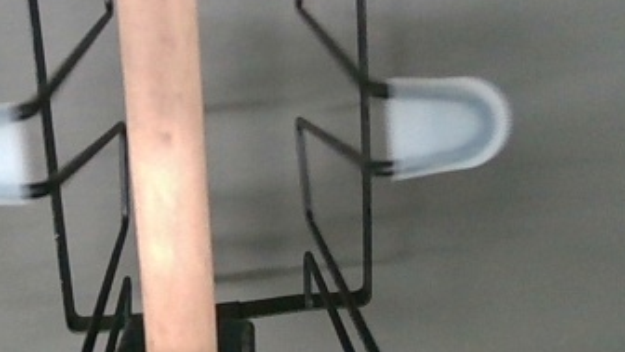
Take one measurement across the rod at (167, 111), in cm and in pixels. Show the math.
Real size: about 1.3 cm
Edges: (127, 114), (202, 109)
Size in the image = sqrt((202 - 127)^2 + (114 - 109)^2) = 75 px
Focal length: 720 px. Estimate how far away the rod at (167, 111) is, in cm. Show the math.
Distance from the camera = focal length * real size / size in the image = 720 * 1.3 / 75 = 12.5 cm
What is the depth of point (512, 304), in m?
0.372
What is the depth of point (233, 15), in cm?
33.8
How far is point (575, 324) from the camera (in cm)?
37.4
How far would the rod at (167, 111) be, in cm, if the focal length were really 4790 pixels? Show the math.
Distance from the camera = focal length * real size / size in the image = 4790 * 1.3 / 75 = 83.0 cm
